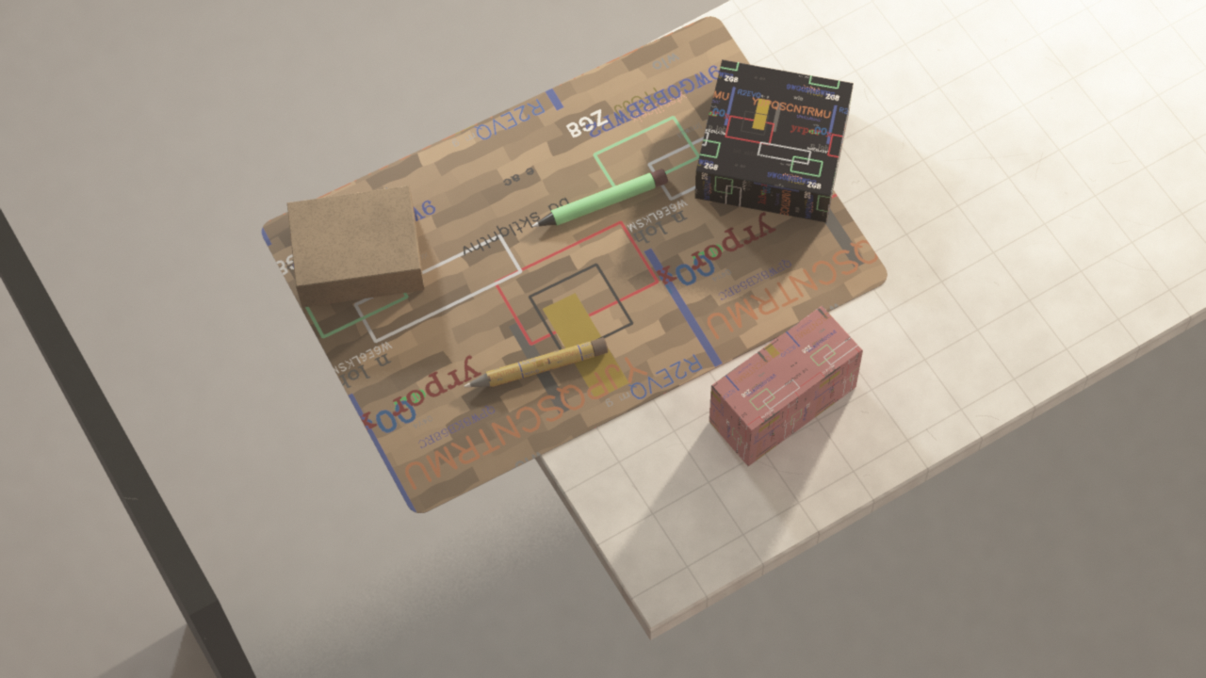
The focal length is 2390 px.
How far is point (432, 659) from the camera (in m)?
2.839
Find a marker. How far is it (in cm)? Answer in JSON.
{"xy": [604, 199], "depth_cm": 220.4}
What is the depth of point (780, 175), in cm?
216.7
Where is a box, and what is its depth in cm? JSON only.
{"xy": [785, 385], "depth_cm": 205.0}
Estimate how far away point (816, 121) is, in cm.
219.1
